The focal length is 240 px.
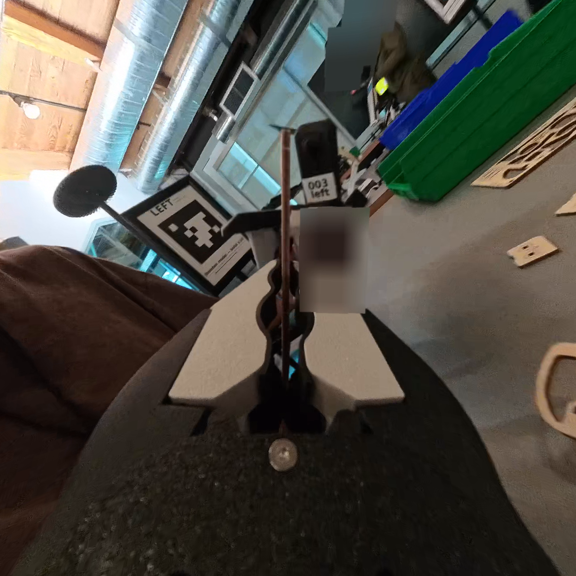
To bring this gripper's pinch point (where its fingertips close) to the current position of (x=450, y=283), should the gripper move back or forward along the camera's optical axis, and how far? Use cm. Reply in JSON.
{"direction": "forward", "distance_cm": 10.9}

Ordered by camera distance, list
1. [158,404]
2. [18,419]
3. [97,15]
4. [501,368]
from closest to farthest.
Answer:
[158,404] < [501,368] < [18,419] < [97,15]

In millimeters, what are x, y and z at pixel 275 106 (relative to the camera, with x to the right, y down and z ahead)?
(-242, -3449, 4596)

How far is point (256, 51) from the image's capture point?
12.727ft

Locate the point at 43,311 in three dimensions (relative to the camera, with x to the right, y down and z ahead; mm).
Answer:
(-265, 25, 262)

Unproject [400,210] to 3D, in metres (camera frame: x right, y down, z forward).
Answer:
(0.263, -0.181, 0.566)

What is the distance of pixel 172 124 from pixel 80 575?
398.6 cm

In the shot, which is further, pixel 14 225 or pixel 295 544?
pixel 14 225

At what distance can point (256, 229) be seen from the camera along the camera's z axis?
210mm

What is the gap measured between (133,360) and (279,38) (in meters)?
5.040

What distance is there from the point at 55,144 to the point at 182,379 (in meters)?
4.243

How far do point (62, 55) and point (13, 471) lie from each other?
11.038ft

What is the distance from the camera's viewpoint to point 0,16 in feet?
4.849

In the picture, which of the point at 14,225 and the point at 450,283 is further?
the point at 14,225

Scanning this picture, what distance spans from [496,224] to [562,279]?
0.122m

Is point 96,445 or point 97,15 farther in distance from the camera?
point 97,15

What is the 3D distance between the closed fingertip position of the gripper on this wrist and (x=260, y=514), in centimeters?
12.3

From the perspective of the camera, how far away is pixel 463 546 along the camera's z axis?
39mm

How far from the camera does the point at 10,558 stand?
149mm

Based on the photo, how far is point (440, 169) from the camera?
408mm

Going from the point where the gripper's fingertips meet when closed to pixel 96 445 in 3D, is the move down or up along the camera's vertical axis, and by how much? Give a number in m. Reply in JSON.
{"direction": "down", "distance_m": 0.051}

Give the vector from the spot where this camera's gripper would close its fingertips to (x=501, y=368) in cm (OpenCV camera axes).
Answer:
(14.6, 7.0, 1.1)

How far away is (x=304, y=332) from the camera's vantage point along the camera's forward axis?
10.3 cm

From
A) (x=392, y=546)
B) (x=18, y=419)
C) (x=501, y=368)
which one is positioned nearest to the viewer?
(x=392, y=546)

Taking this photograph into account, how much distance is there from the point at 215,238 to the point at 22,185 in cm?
328.9

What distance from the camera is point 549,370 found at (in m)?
0.108

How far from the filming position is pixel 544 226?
0.217m
